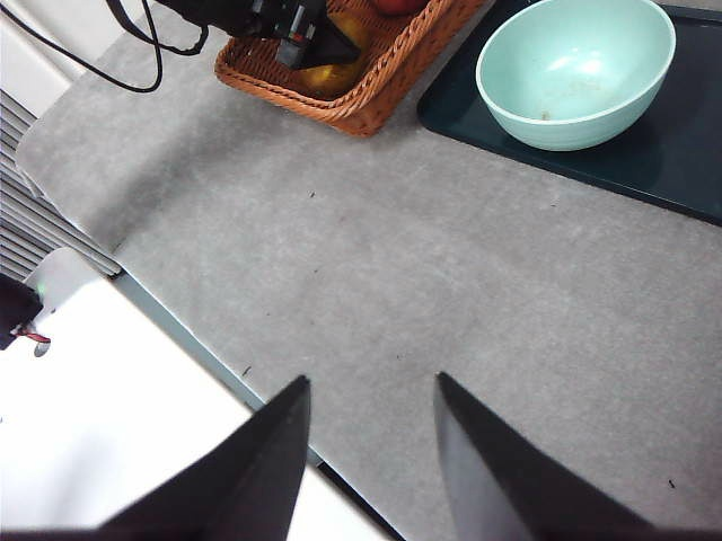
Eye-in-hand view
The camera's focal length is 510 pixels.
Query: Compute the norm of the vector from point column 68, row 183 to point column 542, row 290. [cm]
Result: 54.3 cm
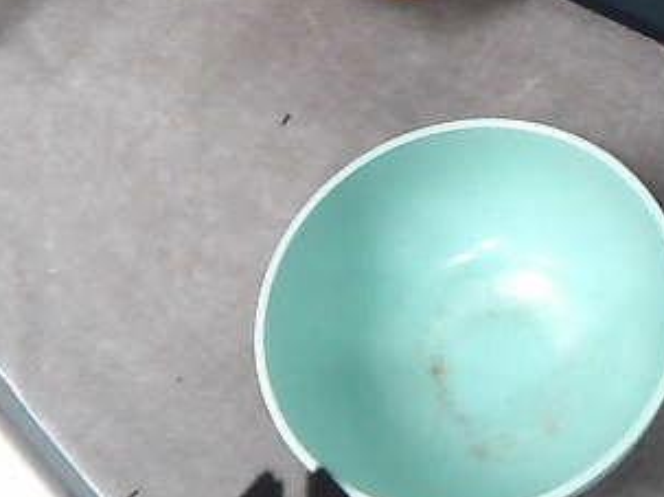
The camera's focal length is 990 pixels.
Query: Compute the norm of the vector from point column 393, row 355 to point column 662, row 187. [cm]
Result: 10.3 cm
